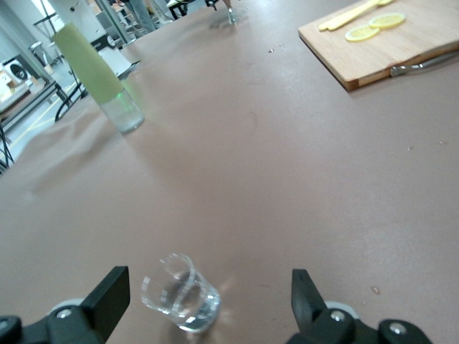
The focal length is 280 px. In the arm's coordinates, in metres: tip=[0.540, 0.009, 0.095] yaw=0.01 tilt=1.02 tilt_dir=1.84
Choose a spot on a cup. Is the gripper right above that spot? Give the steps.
Cup: at (181, 287)
Spot straight below the gripper: (266, 330)
Error right in the image ≈ -0.073 m
Error up in the image ≈ 0.042 m
Image right, in the arm's axes = (cos(yaw), sin(yaw)) = (cos(0.01), sin(0.01)) = (1.000, 0.010)
Image up, in the arm's axes = (-sin(yaw), cos(yaw)) = (-0.010, 1.000)
Move = error right × image right + error up × image up = -0.073 × (1.000, 0.010) + 0.042 × (-0.010, 1.000) = (-0.073, 0.041) m
Goal = tip + move = (0.540, 0.009) + (-0.073, 0.041) = (0.467, 0.050) m
Distance to move = √((-0.073)² + 0.041²) = 0.084 m
Lined up (within 0.02 m)? 0.084 ≥ 0.02, so no
